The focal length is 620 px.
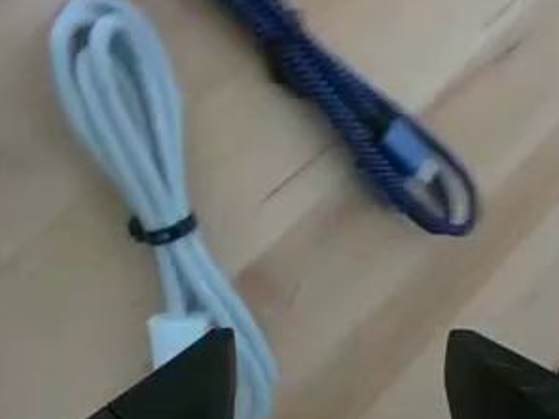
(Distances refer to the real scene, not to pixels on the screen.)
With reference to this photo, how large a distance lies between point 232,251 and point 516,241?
112mm

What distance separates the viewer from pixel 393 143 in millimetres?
172

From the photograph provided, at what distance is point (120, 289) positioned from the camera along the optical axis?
0.157m

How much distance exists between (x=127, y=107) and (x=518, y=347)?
180 mm

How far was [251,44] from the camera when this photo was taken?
15.8 cm

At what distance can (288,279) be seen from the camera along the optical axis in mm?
181

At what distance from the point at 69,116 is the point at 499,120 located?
137 millimetres

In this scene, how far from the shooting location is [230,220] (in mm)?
167

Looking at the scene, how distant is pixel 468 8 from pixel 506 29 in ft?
0.058

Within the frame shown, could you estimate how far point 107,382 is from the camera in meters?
0.162

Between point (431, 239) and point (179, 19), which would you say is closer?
point (179, 19)

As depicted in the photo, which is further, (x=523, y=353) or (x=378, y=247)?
(x=523, y=353)

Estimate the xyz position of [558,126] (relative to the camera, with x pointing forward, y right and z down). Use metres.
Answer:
(0.217, 0.099, -0.029)

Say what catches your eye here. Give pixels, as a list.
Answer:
- white bundled cable [141,148]
- purple braided cable [302,63]

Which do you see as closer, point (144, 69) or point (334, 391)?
point (144, 69)

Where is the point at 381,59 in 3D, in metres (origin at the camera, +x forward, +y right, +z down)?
(0.177, 0.029, -0.042)

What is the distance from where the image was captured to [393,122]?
17.2cm

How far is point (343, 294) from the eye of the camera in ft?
0.628
